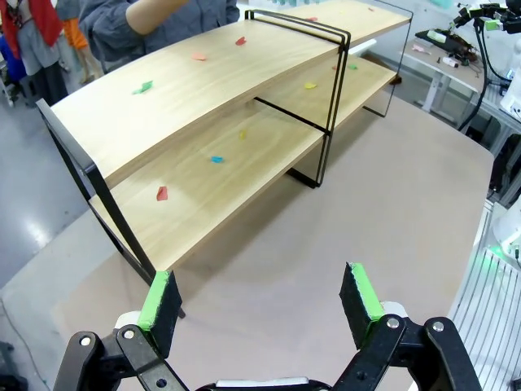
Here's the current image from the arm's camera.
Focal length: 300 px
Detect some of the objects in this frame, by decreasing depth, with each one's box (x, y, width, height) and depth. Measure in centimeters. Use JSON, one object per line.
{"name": "red paper scrap", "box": [156, 187, 12, 14], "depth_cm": 44.6}
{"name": "red paper scrap", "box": [191, 52, 16, 9], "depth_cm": 36.4}

